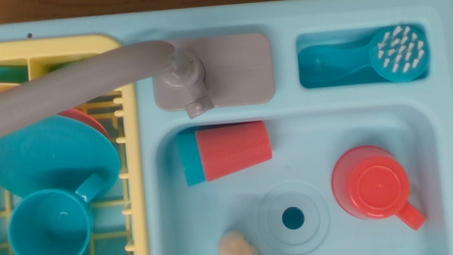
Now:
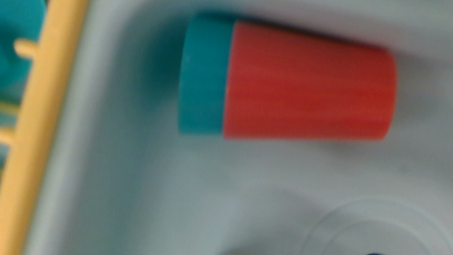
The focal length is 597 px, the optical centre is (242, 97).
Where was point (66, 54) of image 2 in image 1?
[140, 172]
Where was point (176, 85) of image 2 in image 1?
[177, 166]
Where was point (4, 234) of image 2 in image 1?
[141, 246]
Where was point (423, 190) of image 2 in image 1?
[299, 172]
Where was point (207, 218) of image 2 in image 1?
[211, 219]
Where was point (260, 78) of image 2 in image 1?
[213, 152]
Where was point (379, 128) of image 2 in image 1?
[268, 154]
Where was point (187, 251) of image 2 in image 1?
[208, 237]
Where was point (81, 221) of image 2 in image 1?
[164, 234]
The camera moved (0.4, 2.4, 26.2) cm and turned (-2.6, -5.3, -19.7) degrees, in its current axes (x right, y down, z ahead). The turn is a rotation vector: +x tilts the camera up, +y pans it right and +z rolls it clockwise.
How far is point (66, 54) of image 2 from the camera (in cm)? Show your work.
Match in image 1: (140, 172)
Lens distortion: small
With the camera's turn undone = (140, 172) rotated by (2.6, 5.3, 19.7) degrees = (181, 116)
Parallax in x = 181 − 66 = 115 px
Pixels from centre = 181 − 242 = -61 px
Depth = (focal length × move right − pixels from centre × move ahead) ÷ parallax = (597 × 0.4 − (-61) × 26.2) ÷ 115 = (238.8 − (-1598.2)) ÷ 115 = 1837 ÷ 115 = 16.0 cm
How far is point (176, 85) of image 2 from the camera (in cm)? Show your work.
Match in image 1: (177, 166)
Lens distortion: small
With the camera's turn undone = (177, 166) rotated by (2.6, 5.3, 19.7) degrees = (217, 122)
Parallax in x = 217 − 176 = 41 px
Pixels from centre = 217 − 242 = -25 px
Depth = (focal length × move right − pixels from centre × move ahead) ÷ parallax = (597 × 0.4 − (-25) × 26.2) ÷ 41 = (238.8 − (-655)) ÷ 41 = 893.8 ÷ 41 = 21.8 cm
